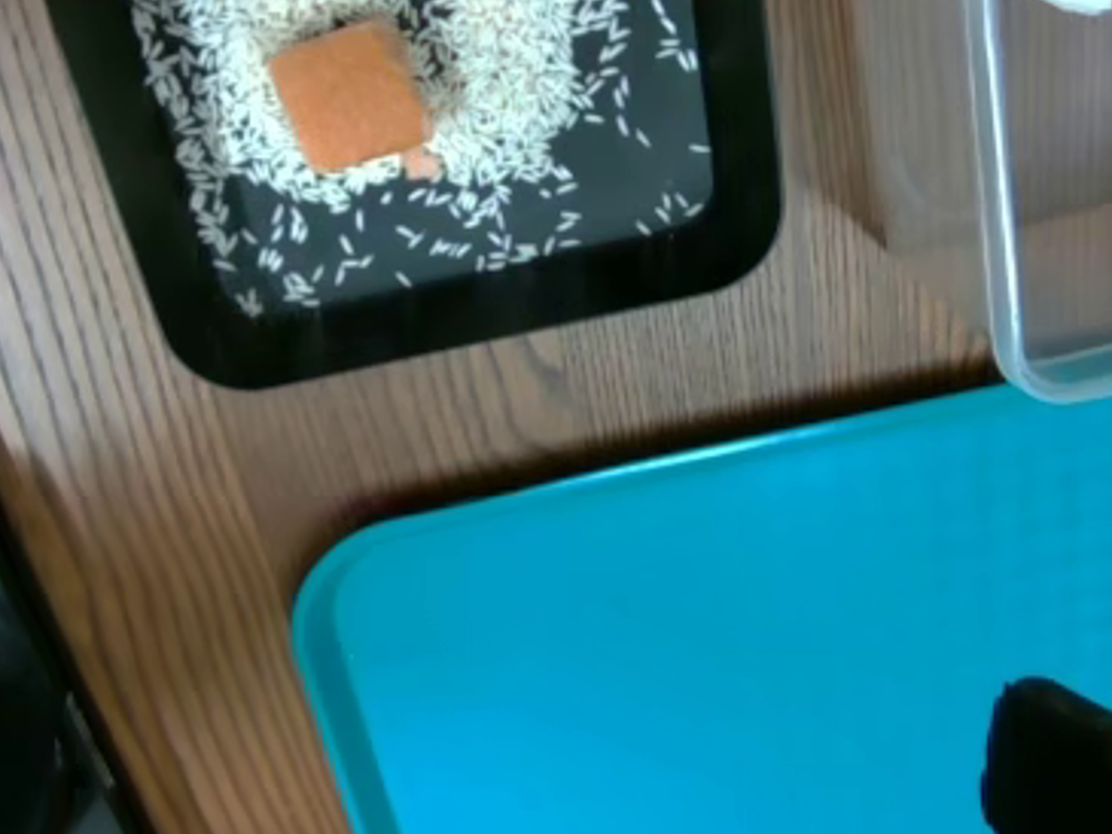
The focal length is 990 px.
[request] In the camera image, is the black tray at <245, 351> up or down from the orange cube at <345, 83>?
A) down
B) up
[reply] A
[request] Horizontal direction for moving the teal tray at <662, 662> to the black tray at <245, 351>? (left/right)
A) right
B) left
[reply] B
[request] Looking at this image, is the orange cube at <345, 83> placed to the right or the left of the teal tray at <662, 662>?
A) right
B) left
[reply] B
